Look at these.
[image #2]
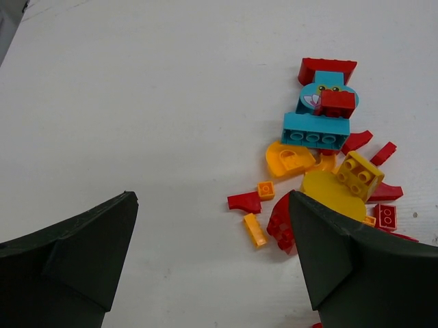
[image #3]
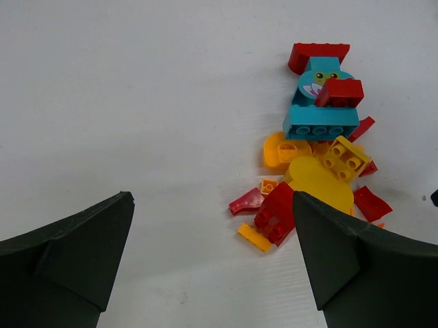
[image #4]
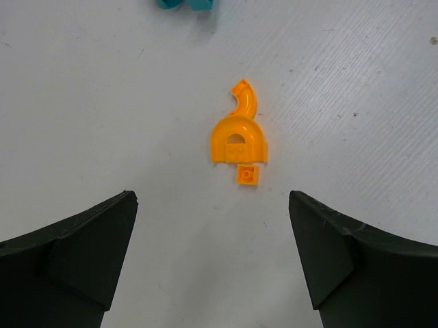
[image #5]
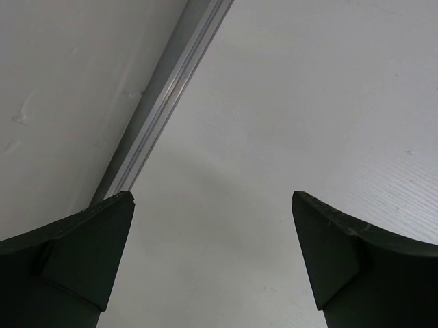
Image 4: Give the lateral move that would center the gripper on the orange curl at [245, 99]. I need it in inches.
1.0 in to the right
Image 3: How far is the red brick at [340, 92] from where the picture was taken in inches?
Approx. 9.4 in
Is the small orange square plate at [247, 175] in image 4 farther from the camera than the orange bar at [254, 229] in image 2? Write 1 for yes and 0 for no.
0
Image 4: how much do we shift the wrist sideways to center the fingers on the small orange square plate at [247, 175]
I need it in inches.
1.1 in to the right
